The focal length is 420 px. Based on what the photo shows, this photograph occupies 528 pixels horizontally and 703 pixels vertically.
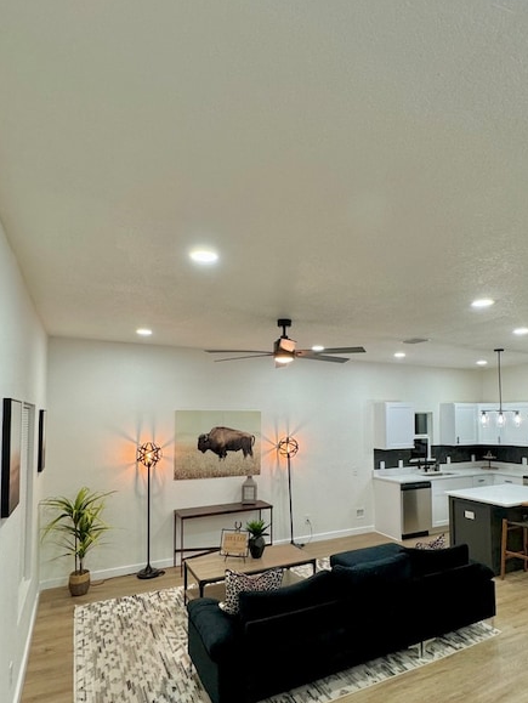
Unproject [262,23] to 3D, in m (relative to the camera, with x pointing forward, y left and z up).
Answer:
(1.13, 0.00, 0.79)

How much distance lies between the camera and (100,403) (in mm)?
5289

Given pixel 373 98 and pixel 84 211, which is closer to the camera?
pixel 373 98

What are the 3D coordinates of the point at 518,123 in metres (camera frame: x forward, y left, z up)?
(1.43, -0.84, 0.74)

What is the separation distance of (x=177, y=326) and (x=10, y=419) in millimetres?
2211

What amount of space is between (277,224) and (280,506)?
486 centimetres

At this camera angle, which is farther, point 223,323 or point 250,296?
point 223,323

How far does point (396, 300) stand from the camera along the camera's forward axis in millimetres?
3494

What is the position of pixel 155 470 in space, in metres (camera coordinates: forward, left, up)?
(5.41, 1.38, -1.57)

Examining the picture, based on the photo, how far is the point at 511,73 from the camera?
4.05 ft

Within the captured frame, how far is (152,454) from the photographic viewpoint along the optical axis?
5.35 m

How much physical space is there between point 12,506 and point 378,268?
2.68 m

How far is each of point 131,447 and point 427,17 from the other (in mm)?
5142

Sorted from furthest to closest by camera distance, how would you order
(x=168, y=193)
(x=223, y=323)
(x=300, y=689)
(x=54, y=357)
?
(x=54, y=357) > (x=223, y=323) > (x=300, y=689) > (x=168, y=193)

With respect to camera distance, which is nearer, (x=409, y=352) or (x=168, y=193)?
(x=168, y=193)

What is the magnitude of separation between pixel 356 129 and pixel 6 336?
2.07 metres

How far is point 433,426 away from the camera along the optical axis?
750cm

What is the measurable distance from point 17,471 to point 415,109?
2.88 metres

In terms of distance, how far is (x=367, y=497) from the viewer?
22.1ft

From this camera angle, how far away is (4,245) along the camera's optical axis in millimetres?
2352

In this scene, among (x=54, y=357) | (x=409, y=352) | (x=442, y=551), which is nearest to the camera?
(x=442, y=551)

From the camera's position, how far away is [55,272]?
2.94 meters

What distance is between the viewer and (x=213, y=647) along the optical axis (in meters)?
2.46
